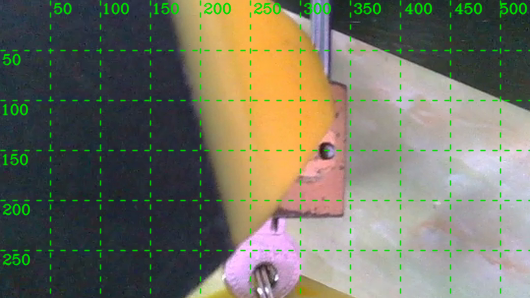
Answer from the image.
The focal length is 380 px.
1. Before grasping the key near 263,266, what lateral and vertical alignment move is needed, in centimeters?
0.2 cm left and 1.9 cm up.
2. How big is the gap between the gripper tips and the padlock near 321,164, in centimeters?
4.0 cm.
